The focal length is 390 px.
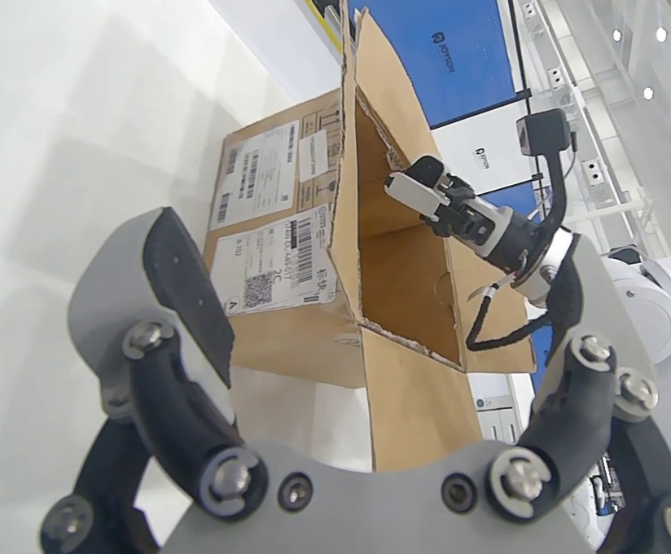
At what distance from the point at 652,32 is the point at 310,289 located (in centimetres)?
821.6

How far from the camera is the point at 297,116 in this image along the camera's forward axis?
37.2cm

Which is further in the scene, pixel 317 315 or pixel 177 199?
pixel 177 199

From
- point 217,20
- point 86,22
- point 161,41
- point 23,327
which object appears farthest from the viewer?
point 217,20

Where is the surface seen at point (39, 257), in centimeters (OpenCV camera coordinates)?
(-18.7, -1.2, 25.9)

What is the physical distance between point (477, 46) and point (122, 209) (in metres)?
2.948

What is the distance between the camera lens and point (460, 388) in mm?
456

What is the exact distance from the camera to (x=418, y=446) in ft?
0.974

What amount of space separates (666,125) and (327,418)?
315.39 inches

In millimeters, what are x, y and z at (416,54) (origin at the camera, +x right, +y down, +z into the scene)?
(579, -1608, 2588)

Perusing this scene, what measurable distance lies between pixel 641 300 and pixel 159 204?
16.29 inches

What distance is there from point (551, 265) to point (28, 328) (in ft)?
1.235

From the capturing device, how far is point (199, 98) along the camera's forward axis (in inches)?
15.59

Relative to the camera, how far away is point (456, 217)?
0.332 meters

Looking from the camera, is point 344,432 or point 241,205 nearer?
point 241,205

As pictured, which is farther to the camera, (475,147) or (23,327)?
(475,147)

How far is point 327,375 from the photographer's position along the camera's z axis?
47.2 cm

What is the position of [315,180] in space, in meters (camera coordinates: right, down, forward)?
(-0.017, -0.083, 0.331)

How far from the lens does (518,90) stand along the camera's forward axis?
2.869 metres

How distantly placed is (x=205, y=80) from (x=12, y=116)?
8.01 inches

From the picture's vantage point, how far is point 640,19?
5300 millimetres

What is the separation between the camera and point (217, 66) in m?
0.425

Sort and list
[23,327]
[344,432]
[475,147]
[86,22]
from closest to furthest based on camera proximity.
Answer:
[23,327]
[86,22]
[344,432]
[475,147]
